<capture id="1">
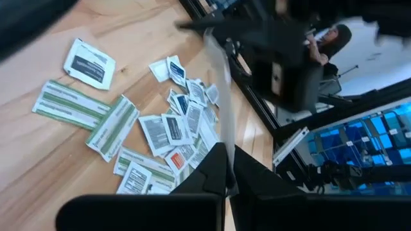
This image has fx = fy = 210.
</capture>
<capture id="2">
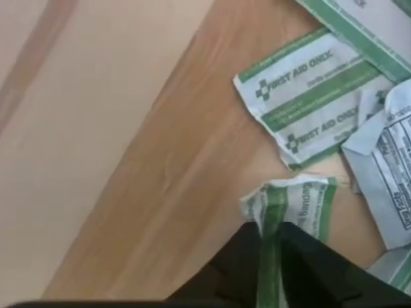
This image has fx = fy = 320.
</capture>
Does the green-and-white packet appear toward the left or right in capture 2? Right.
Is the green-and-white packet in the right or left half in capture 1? Left.
